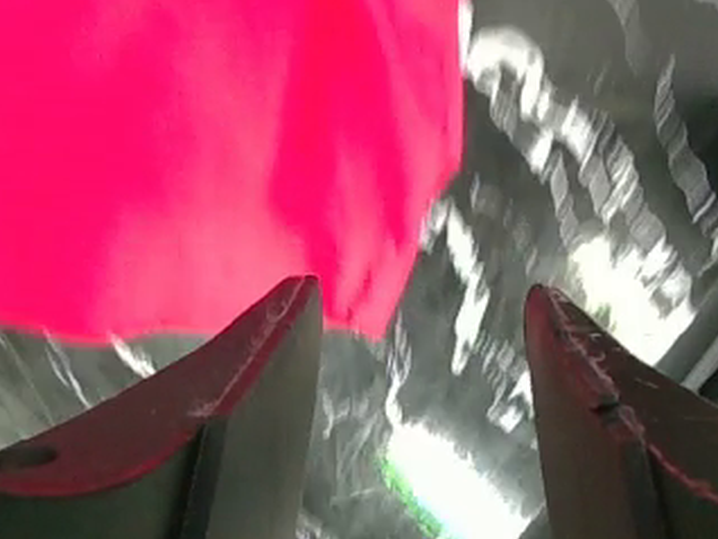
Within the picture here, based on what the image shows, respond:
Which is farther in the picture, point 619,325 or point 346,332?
point 619,325

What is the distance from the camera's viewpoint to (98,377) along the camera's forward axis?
0.731ft

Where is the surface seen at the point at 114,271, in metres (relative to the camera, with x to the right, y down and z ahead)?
(-0.058, 0.000, 0.215)

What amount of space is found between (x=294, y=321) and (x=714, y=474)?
0.227ft

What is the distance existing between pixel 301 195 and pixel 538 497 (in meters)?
0.145

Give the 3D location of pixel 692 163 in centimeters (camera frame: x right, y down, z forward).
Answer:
(11.9, -3.8, 30.4)

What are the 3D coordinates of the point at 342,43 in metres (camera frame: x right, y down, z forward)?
(-0.004, -0.058, 0.224)

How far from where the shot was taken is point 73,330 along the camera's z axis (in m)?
0.214

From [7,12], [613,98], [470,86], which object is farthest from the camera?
[613,98]

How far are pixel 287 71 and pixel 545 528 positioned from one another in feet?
0.617

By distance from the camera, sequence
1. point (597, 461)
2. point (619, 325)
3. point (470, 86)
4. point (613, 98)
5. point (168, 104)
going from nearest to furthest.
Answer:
point (597, 461), point (168, 104), point (470, 86), point (613, 98), point (619, 325)

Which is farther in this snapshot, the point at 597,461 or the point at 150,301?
the point at 150,301

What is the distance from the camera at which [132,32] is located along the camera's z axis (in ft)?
0.670

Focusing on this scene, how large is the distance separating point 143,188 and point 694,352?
0.221 meters

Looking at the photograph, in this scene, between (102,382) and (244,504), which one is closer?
(244,504)

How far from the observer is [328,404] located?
25.6 centimetres

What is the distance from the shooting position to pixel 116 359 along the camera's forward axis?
22.4 centimetres

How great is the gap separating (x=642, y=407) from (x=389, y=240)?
0.160m

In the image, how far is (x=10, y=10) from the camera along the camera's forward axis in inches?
7.53

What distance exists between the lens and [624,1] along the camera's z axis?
27.2 cm

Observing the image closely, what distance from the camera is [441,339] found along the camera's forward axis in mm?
269

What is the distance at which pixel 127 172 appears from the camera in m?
0.211

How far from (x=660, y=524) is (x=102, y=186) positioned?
168mm
